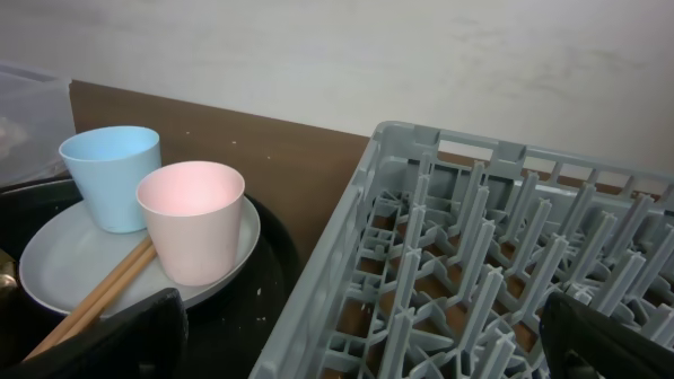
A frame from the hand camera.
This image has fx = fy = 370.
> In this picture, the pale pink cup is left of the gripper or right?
Left
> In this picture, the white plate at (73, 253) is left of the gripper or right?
Left
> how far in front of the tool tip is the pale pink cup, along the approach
206 millimetres
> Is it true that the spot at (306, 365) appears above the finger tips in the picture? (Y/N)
N
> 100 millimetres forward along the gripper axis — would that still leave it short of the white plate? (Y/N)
Y
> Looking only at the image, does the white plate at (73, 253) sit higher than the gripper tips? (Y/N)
Y
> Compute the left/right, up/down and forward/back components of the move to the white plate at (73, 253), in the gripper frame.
Left by 253 millimetres, then down by 126 millimetres, then forward by 190 millimetres
